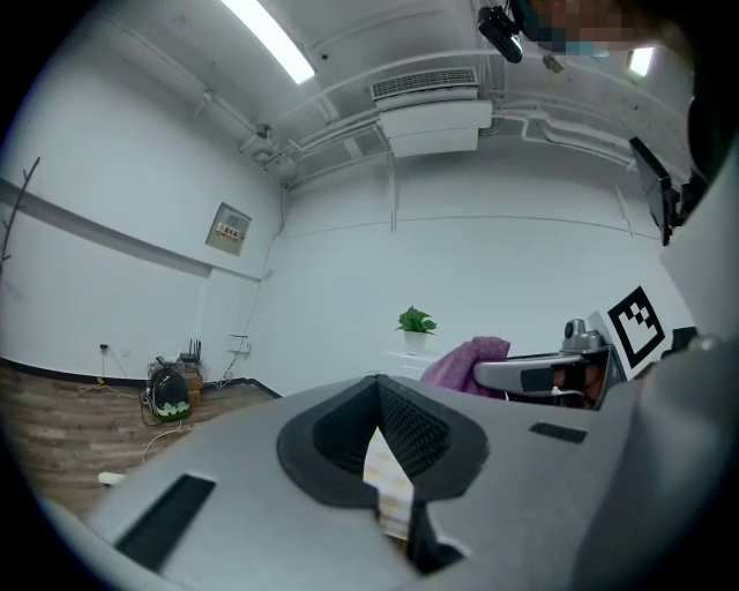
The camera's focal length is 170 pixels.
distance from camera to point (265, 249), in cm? 221.1
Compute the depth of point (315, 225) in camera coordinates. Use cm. 208.4
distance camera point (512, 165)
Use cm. 130.9
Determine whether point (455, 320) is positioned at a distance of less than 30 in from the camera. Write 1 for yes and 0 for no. 0
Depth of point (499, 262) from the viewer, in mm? 1239
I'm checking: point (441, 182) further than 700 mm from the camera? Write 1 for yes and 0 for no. 1
